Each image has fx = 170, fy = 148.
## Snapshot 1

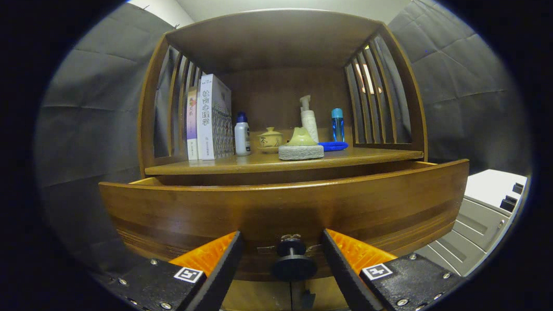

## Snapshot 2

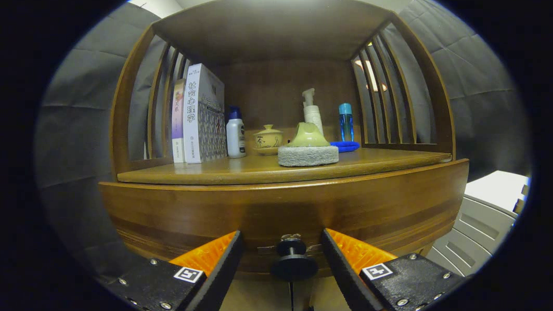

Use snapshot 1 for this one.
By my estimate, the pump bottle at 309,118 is 19.4 inches from the camera.
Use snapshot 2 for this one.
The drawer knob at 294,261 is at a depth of 4.0 inches.
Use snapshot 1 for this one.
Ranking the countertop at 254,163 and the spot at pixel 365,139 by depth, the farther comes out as the spot at pixel 365,139.
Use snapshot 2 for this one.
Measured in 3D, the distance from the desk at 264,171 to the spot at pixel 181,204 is 3.8 inches.
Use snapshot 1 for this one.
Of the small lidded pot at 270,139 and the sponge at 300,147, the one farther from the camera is the small lidded pot.
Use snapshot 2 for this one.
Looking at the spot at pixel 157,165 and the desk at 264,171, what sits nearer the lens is the desk at 264,171.
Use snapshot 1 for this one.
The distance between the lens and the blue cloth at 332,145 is 16.7 inches.
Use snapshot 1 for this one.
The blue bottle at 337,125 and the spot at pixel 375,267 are 18.8 inches apart.
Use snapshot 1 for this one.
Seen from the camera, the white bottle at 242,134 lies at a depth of 17.7 inches.
